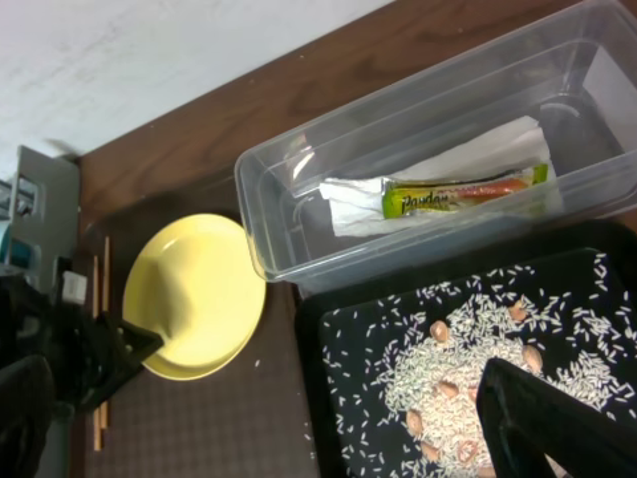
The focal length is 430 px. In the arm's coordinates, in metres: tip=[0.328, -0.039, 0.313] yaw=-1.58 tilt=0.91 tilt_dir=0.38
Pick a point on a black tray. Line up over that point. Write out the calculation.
Black tray: at (569, 243)
Where the gripper would land: (426, 410)
Offset right in the image ~ 0.128 m
Offset up in the image ~ 0.127 m
Image right, in the arm's axes = (cos(yaw), sin(yaw)) = (cos(-1.58), sin(-1.58)) = (-0.009, -1.000)
Image up, in the arm's axes = (-sin(yaw), cos(yaw)) = (1.000, -0.009)
Move = offset right * image right + offset up * image up = 0.128 * (-0.009, -1.000) + 0.127 * (1.000, -0.009) = (0.126, -0.129) m
Goal = tip + move = (0.328, -0.039) + (0.126, -0.129) = (0.454, -0.168) m
Distance to move = sqrt(0.126**2 + (-0.129)**2) = 0.180 m
Lined up before the move (within 0.02 m)? 0.180 >= 0.02, so no
